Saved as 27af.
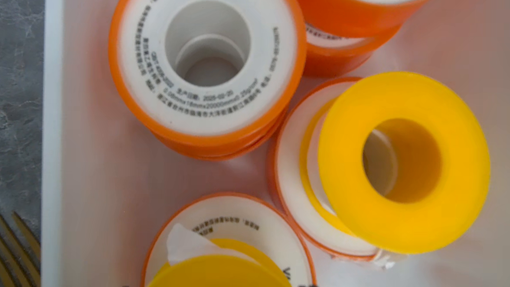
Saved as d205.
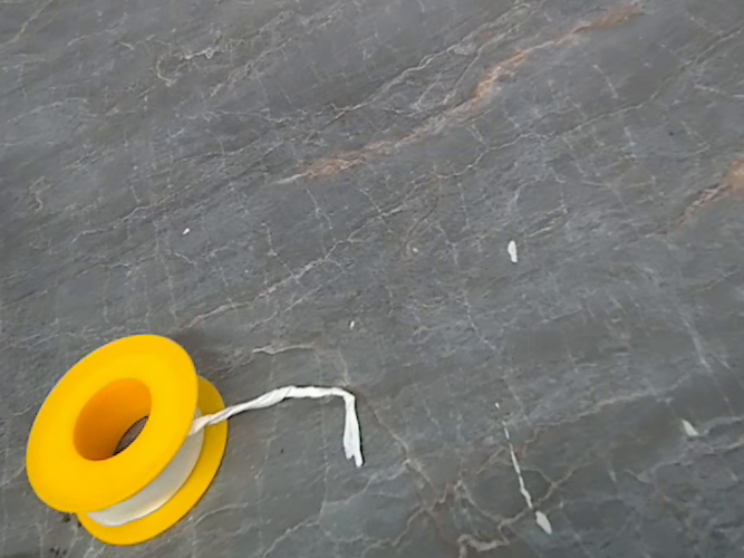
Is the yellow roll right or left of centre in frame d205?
left
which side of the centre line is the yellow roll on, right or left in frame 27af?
right
